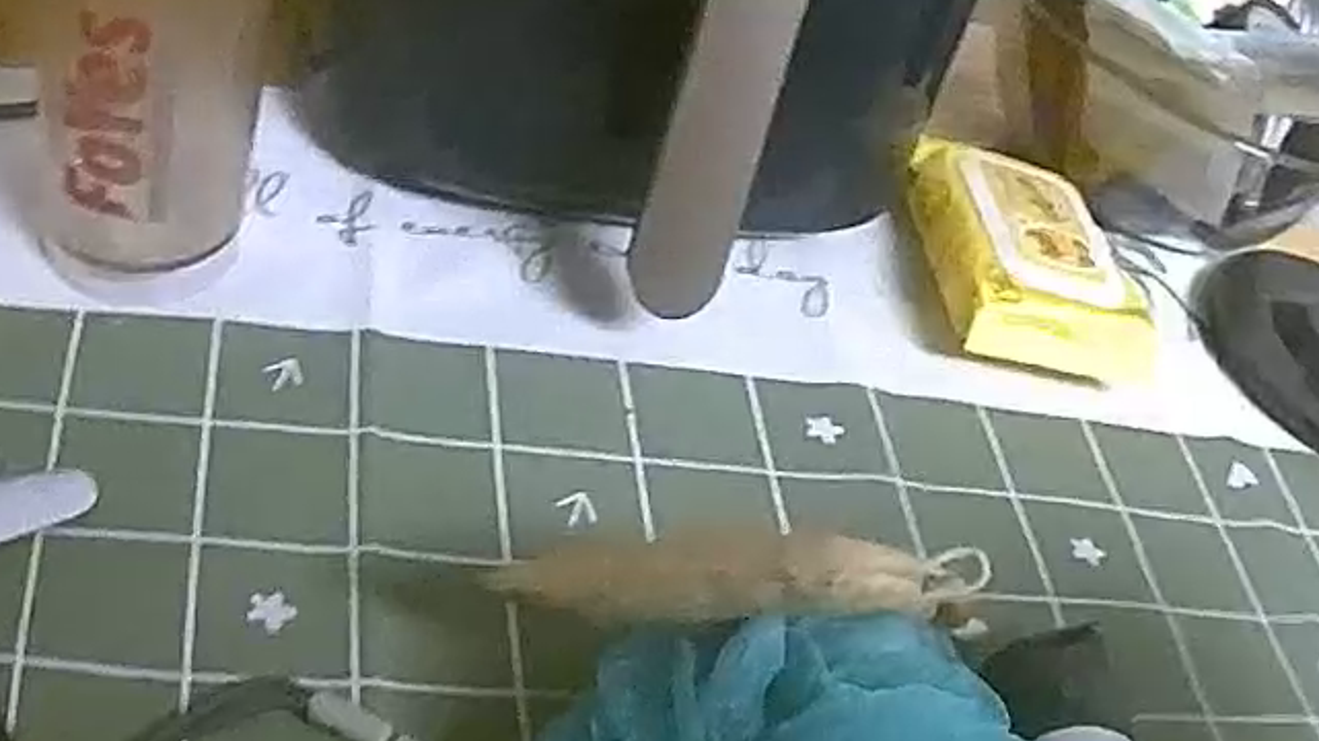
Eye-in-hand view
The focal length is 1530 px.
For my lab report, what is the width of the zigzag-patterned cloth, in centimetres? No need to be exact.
The camera can't see the zigzag-patterned cloth from here.
Where in the image can you see the yellow wipes packet?
<1025, 262>
